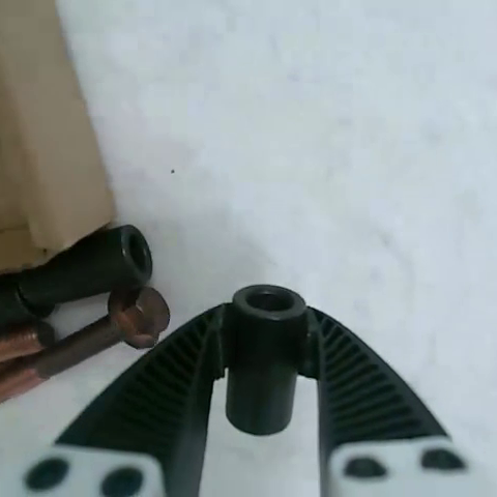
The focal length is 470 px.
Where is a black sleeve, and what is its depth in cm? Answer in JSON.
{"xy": [262, 362], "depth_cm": 11.7}
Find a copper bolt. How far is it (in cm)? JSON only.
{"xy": [137, 314], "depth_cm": 13.6}
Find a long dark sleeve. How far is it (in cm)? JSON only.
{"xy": [85, 269], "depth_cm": 13.0}
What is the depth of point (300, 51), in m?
0.122
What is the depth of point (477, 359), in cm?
14.8
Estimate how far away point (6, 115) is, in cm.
10.4
